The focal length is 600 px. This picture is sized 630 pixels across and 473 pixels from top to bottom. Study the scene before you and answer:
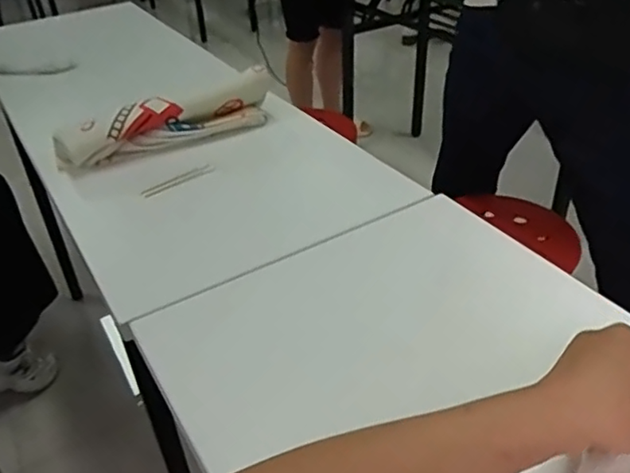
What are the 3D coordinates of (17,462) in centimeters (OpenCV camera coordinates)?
(-74.7, 56.7, 150.3)

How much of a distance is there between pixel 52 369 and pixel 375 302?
109.9 centimetres

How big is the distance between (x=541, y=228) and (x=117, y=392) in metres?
1.195

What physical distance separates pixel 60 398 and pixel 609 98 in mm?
1443

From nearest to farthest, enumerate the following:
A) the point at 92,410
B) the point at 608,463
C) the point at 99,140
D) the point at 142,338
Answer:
the point at 608,463 → the point at 142,338 → the point at 99,140 → the point at 92,410

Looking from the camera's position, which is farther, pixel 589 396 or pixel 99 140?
pixel 99 140

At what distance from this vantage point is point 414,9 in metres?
2.095

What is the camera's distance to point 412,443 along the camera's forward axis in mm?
326

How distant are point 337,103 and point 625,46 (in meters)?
1.282

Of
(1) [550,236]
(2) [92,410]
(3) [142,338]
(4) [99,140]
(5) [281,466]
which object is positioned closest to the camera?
(5) [281,466]

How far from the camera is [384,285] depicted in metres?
0.746

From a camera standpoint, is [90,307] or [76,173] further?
[90,307]

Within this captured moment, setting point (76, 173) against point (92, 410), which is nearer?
point (76, 173)

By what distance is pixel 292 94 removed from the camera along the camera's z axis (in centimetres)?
222.1

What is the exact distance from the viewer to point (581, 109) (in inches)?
41.51

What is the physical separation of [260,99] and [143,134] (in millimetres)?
185

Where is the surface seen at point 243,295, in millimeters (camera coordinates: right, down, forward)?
(-77, 63, 644)

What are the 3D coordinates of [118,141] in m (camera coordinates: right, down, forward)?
(-0.271, -0.131, 0.825)

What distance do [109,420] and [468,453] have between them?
1.528 metres

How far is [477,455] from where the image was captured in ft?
1.076

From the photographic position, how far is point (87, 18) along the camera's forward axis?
55.39 inches

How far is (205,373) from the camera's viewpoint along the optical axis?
67.6cm

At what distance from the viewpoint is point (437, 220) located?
0.734 meters
